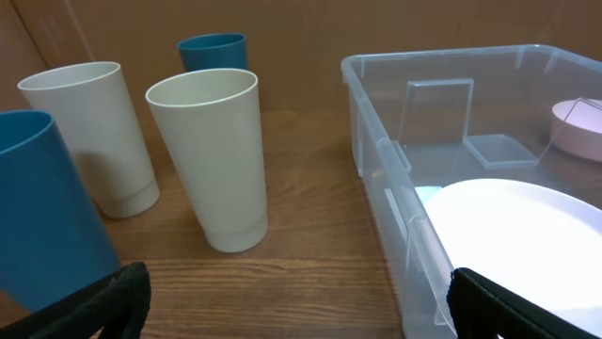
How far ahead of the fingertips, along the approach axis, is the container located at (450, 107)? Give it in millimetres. 355 millimetres
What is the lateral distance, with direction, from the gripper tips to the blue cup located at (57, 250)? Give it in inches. Left: 6.9 inches
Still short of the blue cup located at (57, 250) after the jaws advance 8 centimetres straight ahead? Yes
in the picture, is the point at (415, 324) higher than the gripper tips No
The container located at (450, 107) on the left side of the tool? No
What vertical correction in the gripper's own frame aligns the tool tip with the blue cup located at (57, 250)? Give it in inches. Down: 3.0 inches
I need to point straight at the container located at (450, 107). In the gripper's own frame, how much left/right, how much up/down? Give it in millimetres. Right: 209 millimetres, then down: 38 millimetres
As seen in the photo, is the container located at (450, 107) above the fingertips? Yes
